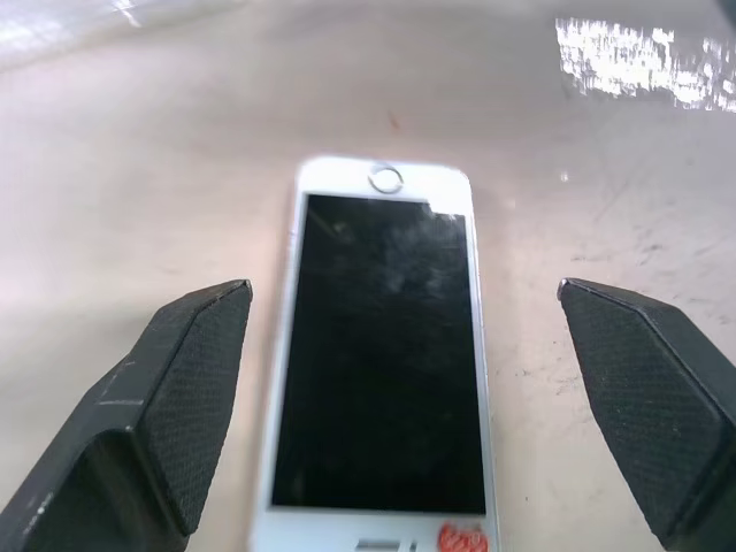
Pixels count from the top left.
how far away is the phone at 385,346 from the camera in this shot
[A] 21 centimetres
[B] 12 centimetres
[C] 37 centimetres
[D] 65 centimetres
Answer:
B
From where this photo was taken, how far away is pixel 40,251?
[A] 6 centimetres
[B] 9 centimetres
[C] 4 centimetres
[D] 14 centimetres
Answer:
D
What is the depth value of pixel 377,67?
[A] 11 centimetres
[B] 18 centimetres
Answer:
B
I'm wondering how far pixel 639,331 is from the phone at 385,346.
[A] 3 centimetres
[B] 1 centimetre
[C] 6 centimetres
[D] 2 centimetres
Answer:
C
